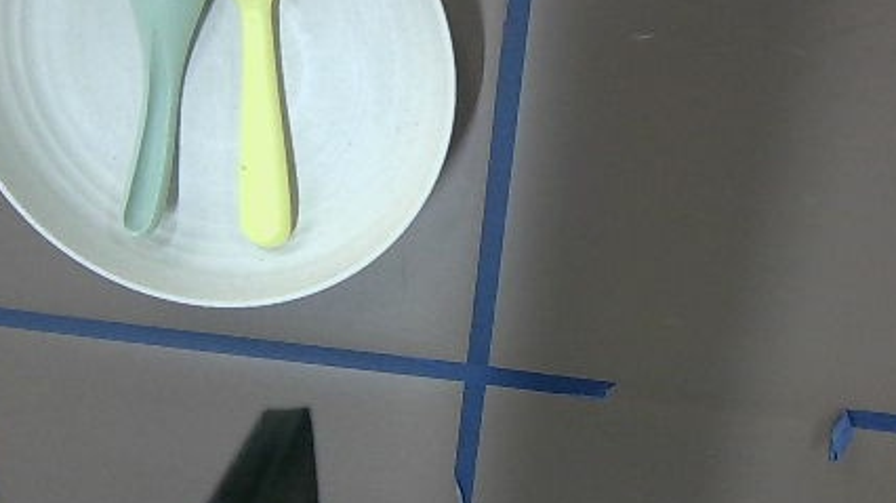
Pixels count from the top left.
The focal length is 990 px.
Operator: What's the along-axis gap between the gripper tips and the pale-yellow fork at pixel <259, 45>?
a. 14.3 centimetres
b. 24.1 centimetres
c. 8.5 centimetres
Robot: b
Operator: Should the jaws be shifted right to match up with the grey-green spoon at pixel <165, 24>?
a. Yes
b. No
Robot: b
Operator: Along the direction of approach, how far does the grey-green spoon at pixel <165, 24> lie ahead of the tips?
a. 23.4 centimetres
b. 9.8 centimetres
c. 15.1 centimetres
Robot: a
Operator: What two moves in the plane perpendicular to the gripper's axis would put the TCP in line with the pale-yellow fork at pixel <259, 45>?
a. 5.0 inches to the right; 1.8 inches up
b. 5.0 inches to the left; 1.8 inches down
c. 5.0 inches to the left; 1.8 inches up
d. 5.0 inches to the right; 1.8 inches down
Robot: c
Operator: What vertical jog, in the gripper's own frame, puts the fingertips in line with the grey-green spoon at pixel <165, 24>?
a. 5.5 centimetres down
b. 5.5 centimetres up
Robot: b
